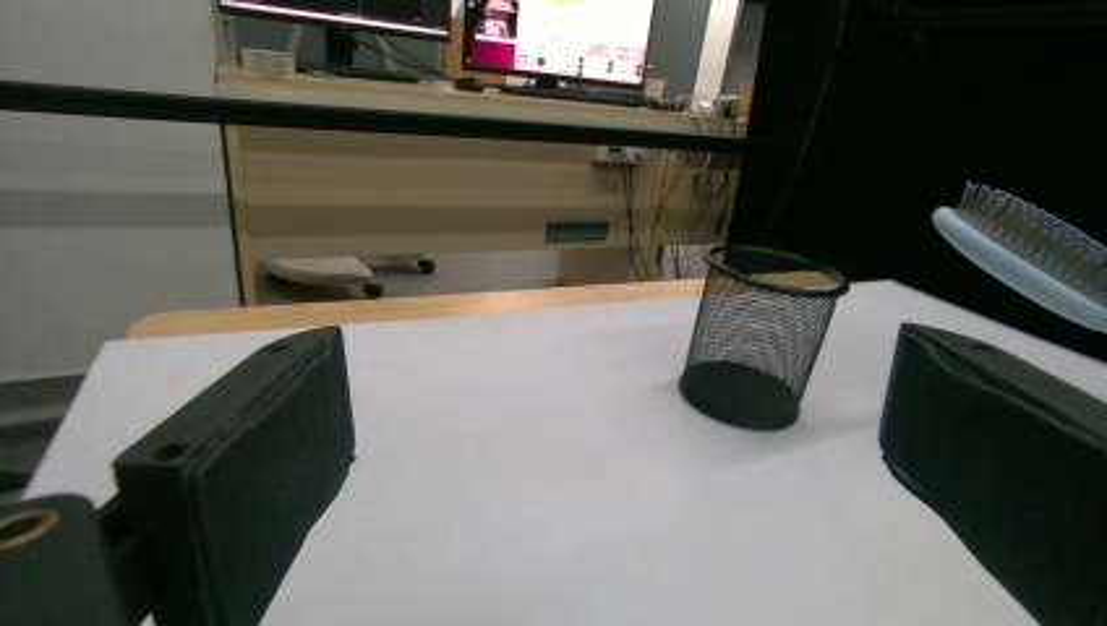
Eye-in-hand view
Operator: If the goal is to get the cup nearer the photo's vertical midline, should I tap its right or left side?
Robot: right
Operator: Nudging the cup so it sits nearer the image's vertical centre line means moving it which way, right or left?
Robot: left
